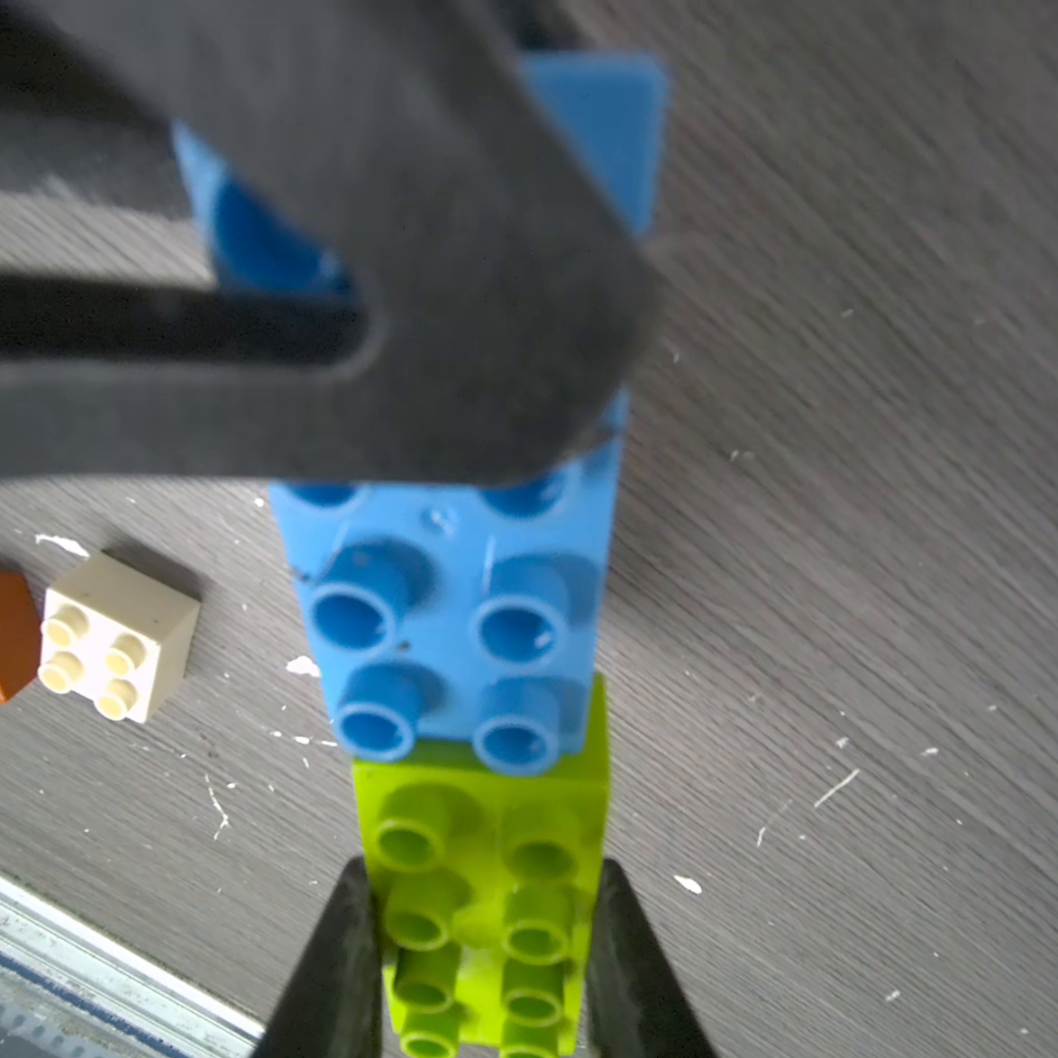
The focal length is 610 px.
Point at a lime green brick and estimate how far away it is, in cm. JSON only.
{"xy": [484, 846], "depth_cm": 7.4}
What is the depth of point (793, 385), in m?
0.122
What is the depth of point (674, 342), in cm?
12.2
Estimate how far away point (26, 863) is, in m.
0.252
